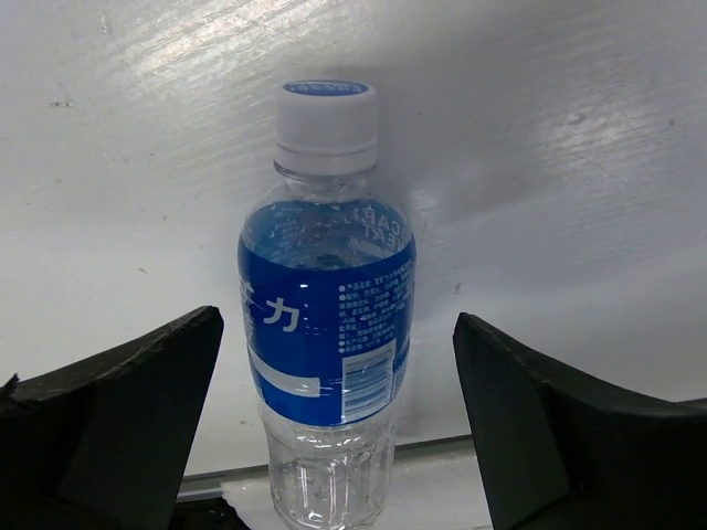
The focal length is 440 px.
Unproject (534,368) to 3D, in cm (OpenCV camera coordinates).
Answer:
(3.9, 2.1, 9.2)

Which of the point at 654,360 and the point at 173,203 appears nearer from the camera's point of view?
the point at 173,203

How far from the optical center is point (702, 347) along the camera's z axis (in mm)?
205

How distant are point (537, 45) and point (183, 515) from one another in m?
0.377

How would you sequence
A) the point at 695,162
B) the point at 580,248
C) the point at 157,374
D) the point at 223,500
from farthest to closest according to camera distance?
the point at 223,500, the point at 580,248, the point at 695,162, the point at 157,374

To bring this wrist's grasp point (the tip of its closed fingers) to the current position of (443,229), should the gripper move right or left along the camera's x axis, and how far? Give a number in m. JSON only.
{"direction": "right", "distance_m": 0.043}

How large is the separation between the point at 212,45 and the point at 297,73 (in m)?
0.030

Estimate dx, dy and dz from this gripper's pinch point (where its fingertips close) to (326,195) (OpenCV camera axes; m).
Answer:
(-0.005, -0.046, 0.024)

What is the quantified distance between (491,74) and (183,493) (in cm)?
33.5

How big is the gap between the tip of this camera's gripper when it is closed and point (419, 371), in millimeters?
96

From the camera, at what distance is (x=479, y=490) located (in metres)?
0.274

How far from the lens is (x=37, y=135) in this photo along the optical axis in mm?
168

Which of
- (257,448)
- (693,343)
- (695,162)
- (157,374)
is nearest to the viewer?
(157,374)

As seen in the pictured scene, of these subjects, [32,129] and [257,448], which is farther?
[257,448]

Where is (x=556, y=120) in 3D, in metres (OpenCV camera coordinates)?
(0.071, -0.052, 0.151)

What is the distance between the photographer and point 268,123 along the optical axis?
0.522 ft

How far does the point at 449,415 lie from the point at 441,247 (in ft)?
0.374

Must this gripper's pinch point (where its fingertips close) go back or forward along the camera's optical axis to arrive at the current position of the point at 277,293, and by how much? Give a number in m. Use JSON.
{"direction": "back", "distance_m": 0.023}

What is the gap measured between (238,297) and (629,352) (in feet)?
0.631

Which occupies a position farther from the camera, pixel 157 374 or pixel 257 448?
pixel 257 448

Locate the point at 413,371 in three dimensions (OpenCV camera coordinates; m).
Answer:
(0.032, 0.054, 0.229)

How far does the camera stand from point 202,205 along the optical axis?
181 mm

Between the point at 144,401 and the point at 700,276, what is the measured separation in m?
0.215

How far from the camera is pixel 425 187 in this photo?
16.9 cm

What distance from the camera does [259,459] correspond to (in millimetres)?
288

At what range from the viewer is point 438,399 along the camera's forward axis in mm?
240

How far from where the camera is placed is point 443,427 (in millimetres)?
254
